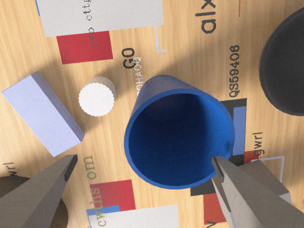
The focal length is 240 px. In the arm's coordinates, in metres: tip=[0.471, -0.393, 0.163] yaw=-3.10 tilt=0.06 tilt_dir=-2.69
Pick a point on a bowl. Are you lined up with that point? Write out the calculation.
Bowl: at (285, 65)
Where the gripper would land: (141, 116)
Error right in the image ≈ 0.144 m
Error up in the image ≈ 0.047 m
Image right, in the arm's axes = (cos(yaw), sin(yaw)) = (cos(-3.10), sin(-3.10)) = (-0.999, -0.042)
Image up, in the arm's axes = (-sin(yaw), cos(yaw)) = (0.042, -0.999)
Move = error right × image right + error up × image up = 0.144 × (-0.999, -0.042) + 0.047 × (0.042, -0.999) = (-0.142, -0.053) m
Target = tip + move = (0.471, -0.393) + (-0.142, -0.053) = (0.329, -0.446) m
Distance to move = √((-0.142)² + (-0.053)²) = 0.152 m
Lined up (within 0.02 m)? 0.152 ≥ 0.02, so no
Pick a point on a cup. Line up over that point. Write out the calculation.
Cup: at (177, 133)
Where the gripper would land: (141, 116)
Error right in the image ≈ 0.033 m
Error up in the image ≈ -0.013 m
Image right, in the arm's axes = (cos(yaw), sin(yaw)) = (cos(-3.10), sin(-3.10)) = (-0.999, -0.042)
Image up, in the arm's axes = (-sin(yaw), cos(yaw)) = (0.042, -0.999)
Move = error right × image right + error up × image up = 0.033 × (-0.999, -0.042) + (-0.013) × (0.042, -0.999) = (-0.034, 0.012) m
Target = tip + move = (0.471, -0.393) + (-0.034, 0.012) = (0.437, -0.381) m
Distance to move = √((-0.034)² + 0.012²) = 0.036 m
Lined up already (within 0.02 m)? 0.036 ≥ 0.02, so no
